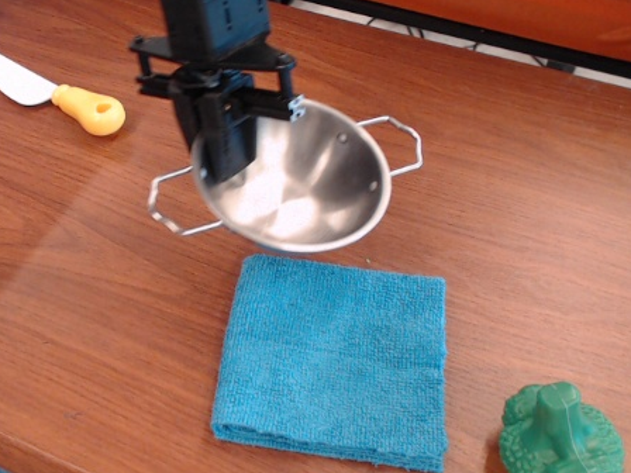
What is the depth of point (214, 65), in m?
0.394
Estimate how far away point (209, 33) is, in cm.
38.7
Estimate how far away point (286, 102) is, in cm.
38.4
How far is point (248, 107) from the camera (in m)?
0.403
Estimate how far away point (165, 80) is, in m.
0.435
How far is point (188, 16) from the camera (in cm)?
38.9
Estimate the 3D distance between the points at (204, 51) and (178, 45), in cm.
1.7
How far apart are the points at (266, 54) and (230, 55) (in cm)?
1.8
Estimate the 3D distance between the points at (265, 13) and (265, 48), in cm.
2.7
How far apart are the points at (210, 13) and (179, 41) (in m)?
0.025
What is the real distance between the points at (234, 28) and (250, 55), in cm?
1.8
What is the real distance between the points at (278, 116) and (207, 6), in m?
0.058
